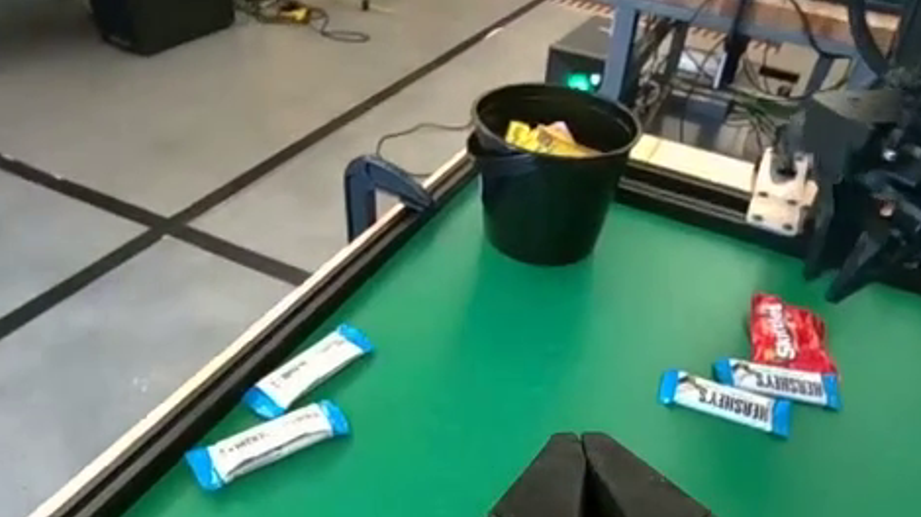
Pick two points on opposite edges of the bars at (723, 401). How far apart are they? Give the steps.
Physical size ≈ 9.6 cm
Opposite edges: (662, 384), (790, 420)
Size in the image = √((790 − 662)² + (420 − 384)²) = 133 px
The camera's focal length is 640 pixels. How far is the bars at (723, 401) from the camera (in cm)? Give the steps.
Depth = focal length × physical size / size in the image = 640 × 9.6 / 133 = 46.2 cm
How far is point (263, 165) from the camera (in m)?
2.321
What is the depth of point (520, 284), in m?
0.553
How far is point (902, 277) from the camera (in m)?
0.601
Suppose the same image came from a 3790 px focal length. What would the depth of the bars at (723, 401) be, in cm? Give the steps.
Depth = focal length × physical size / size in the image = 3790 × 9.6 / 133 = 273.6 cm
